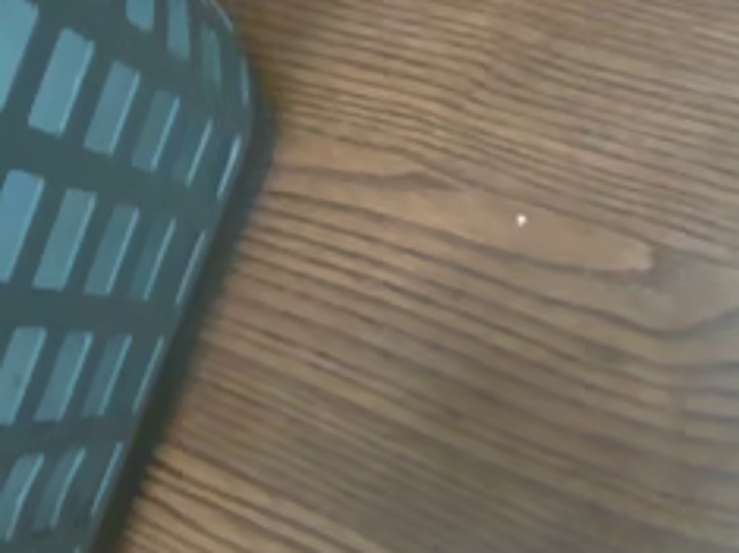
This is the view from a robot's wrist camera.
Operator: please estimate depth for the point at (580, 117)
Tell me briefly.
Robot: Depth: 0.336 meters.
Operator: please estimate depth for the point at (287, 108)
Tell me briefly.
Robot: Depth: 0.374 meters.
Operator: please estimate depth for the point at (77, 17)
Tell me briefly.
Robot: Depth: 0.233 meters.
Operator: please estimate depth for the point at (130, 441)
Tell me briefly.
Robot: Depth: 0.332 meters.
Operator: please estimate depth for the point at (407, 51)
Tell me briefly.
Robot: Depth: 0.361 meters.
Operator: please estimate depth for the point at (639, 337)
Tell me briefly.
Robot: Depth: 0.320 meters.
